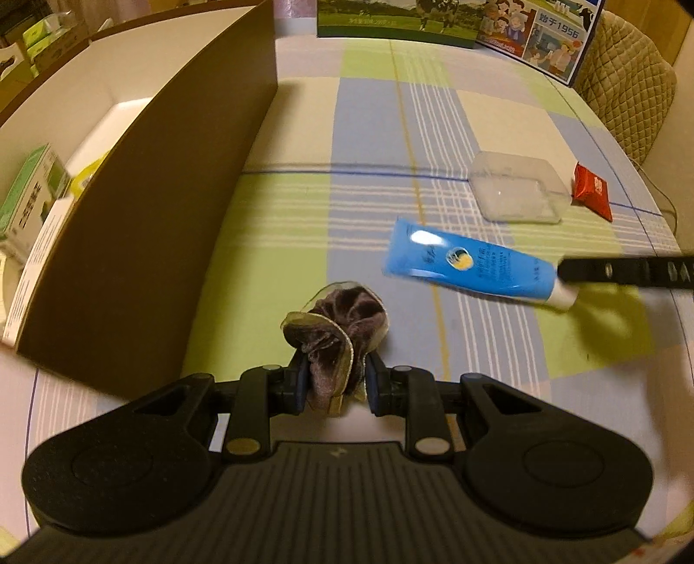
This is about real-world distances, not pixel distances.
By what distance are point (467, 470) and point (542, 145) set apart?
0.38 meters

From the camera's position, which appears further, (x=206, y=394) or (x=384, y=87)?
(x=384, y=87)

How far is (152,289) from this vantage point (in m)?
0.13

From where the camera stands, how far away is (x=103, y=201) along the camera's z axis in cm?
9.1

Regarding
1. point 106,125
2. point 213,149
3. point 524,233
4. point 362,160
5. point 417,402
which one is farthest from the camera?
point 106,125

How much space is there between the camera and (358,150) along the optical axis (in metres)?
0.27

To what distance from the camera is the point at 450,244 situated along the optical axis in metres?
0.20

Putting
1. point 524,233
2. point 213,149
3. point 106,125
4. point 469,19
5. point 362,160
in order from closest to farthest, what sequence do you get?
point 213,149 → point 524,233 → point 362,160 → point 106,125 → point 469,19

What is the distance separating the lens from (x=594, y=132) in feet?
1.11

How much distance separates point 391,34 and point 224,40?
14.78 inches

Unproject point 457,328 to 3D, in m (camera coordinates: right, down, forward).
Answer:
(0.073, 0.033, 0.190)

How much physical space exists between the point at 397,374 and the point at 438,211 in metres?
0.17

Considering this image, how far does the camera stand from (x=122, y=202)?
0.10 metres

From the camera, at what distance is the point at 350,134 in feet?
0.92

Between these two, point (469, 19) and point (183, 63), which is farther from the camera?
point (469, 19)

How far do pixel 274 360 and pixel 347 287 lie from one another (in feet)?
0.22

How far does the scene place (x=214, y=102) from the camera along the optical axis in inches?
6.73

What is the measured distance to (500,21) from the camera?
1.282 feet

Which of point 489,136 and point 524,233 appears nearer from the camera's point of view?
point 524,233

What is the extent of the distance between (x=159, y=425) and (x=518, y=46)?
677 mm

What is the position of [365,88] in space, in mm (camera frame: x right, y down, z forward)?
(29, -212, 325)

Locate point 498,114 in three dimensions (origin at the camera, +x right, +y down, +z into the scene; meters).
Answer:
(0.189, -0.192, 0.321)

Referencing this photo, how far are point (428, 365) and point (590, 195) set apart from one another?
0.24m
